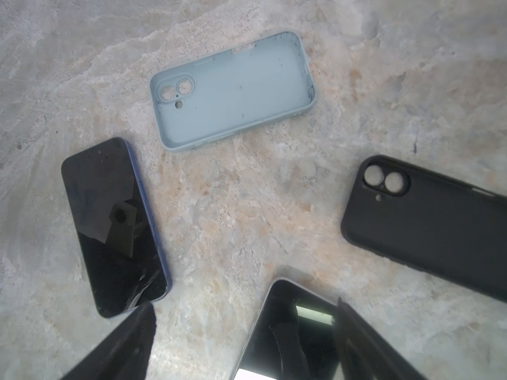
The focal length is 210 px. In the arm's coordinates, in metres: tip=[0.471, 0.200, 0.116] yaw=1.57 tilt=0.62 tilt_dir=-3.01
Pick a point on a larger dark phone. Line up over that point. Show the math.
Larger dark phone: at (463, 233)
Spot straight below the gripper: (251, 269)
Gap right in the image ≈ 0.172 m
Gap up in the image ≈ 0.029 m
Image right, in the arm's axes = (cos(yaw), sin(yaw)) = (cos(1.57), sin(1.57)) = (0.001, 1.000)
Image up, in the arm's axes = (-sin(yaw), cos(yaw)) = (-1.000, 0.001)
Move = gap right × image right + gap up × image up = 0.172 × (0.001, 1.000) + 0.029 × (-1.000, 0.001) = (-0.029, 0.172) m
Target = tip + move = (0.471, 0.200) + (-0.029, 0.172) = (0.442, 0.372) m
Length of the move = √((-0.029)² + 0.172²) = 0.174 m
Lined up before the move (within 0.02 m)? 0.174 ≥ 0.02, so no
